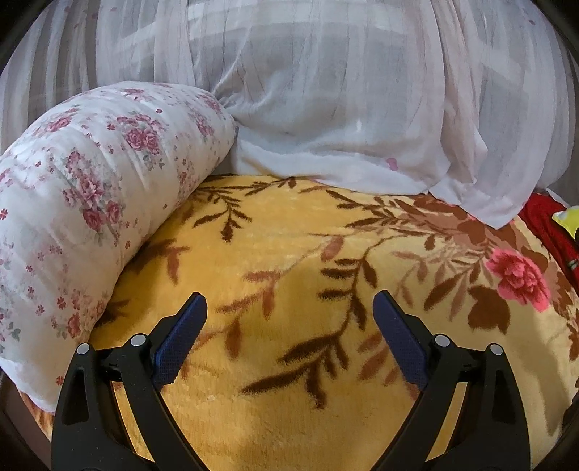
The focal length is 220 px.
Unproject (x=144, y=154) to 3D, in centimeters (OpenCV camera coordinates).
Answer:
(-18.3, -10.2, 22.1)

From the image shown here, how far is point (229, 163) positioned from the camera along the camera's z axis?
0.569 metres

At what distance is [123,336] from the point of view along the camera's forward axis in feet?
0.562

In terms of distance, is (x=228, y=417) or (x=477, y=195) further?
(x=477, y=195)

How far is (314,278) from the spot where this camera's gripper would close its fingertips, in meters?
0.141

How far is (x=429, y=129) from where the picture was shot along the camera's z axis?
1.218 feet

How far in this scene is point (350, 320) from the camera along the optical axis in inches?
8.59

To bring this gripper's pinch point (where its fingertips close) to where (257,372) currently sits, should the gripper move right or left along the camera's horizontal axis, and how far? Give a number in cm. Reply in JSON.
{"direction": "left", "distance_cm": 2.9}

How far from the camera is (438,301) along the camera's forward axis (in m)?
0.231

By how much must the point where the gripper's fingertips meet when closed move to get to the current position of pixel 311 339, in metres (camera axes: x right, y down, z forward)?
(0.020, 0.067, 0.070)

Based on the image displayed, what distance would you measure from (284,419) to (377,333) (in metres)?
0.131

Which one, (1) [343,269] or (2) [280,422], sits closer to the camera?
(2) [280,422]

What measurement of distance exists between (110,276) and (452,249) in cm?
50.3

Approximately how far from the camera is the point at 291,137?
498 millimetres

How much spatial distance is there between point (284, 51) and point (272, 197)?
1.114 ft

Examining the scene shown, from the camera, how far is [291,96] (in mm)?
434

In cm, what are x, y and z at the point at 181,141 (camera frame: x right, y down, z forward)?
(-17.1, -14.5, 29.3)

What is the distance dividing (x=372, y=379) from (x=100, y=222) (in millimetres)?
302

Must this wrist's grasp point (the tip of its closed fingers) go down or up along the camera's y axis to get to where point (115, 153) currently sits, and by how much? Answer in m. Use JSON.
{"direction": "up", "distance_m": 0.126}

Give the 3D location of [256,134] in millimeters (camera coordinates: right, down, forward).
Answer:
(-90, -257, 523)

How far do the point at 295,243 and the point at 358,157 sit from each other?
0.958 ft

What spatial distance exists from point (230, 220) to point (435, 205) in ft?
1.461

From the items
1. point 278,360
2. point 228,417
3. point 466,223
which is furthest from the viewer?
point 466,223

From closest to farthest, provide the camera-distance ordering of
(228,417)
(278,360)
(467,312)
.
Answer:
1. (228,417)
2. (278,360)
3. (467,312)

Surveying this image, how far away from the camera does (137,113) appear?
222 mm

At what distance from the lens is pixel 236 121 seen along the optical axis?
516 mm

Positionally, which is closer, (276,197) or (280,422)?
(280,422)
